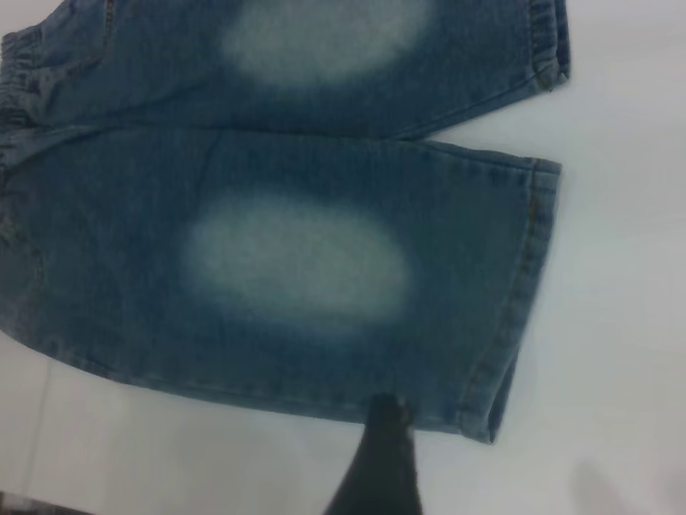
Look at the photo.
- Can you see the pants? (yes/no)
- yes
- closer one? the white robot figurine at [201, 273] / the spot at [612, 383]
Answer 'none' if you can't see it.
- none
